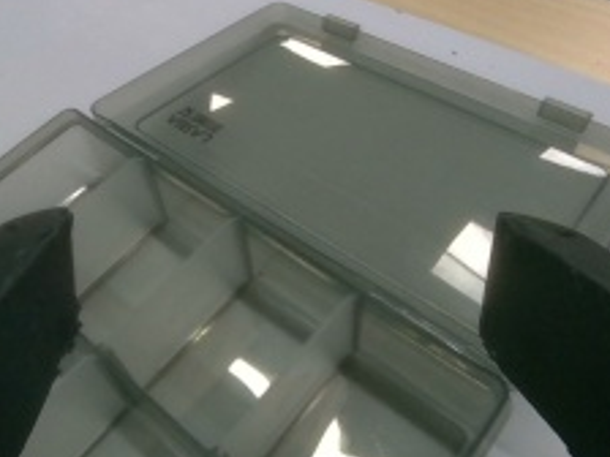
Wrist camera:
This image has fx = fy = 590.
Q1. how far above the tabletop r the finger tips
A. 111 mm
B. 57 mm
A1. A.

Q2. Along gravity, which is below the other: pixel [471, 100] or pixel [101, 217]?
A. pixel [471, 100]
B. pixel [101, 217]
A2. A.

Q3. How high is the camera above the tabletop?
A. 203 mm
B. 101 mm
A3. A.

